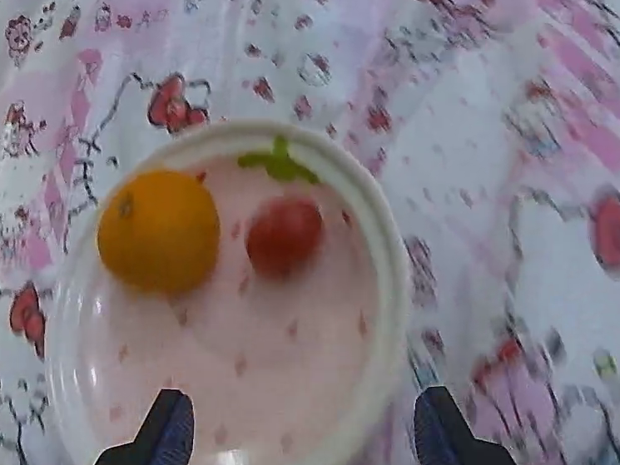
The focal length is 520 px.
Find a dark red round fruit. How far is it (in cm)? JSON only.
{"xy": [284, 233], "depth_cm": 22.2}
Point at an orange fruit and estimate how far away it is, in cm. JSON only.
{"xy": [159, 230], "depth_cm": 22.6}
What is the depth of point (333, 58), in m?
0.253
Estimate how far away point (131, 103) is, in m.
0.314
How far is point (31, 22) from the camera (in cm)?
37.7
